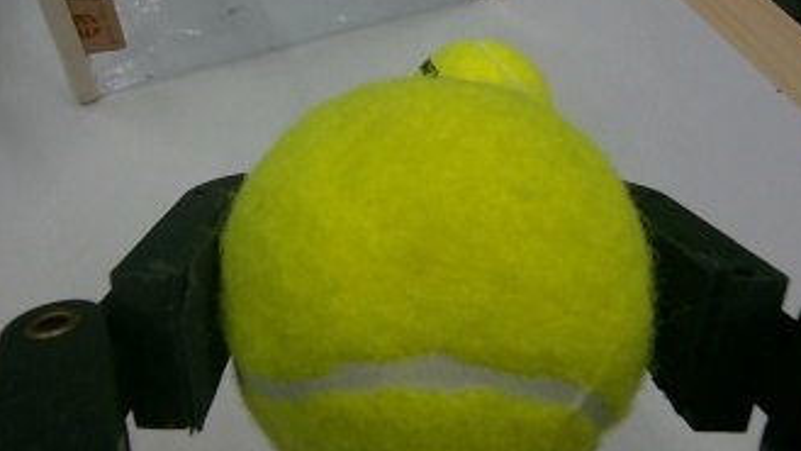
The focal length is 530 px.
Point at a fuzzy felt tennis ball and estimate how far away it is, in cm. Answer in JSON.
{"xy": [439, 308], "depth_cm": 6.0}
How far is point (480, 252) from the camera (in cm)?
6.2
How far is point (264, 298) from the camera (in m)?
0.07
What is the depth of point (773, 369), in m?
0.07
